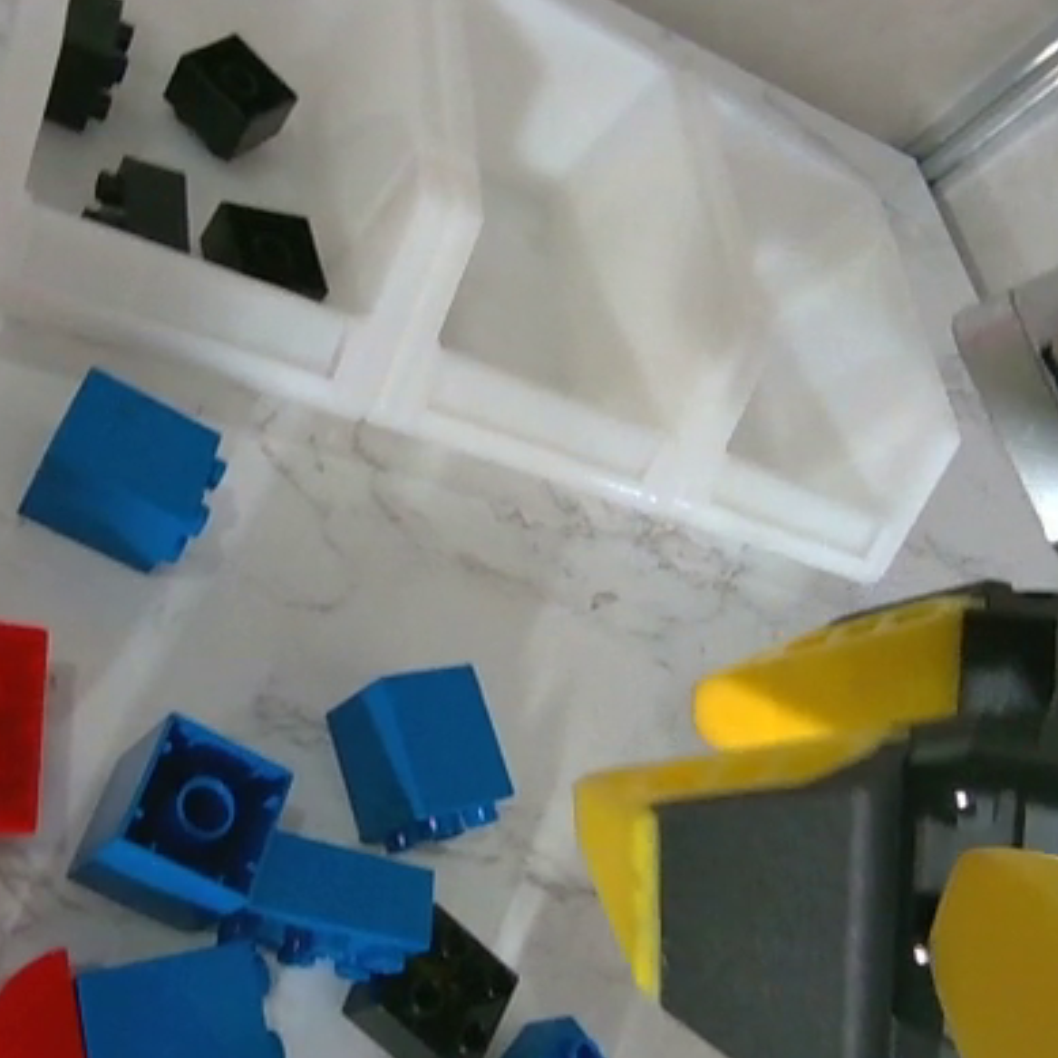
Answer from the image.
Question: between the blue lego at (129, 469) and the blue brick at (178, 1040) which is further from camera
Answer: blue lego

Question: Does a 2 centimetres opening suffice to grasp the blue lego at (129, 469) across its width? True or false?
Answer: false

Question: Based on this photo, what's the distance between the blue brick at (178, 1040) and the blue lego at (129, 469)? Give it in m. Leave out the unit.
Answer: 0.133

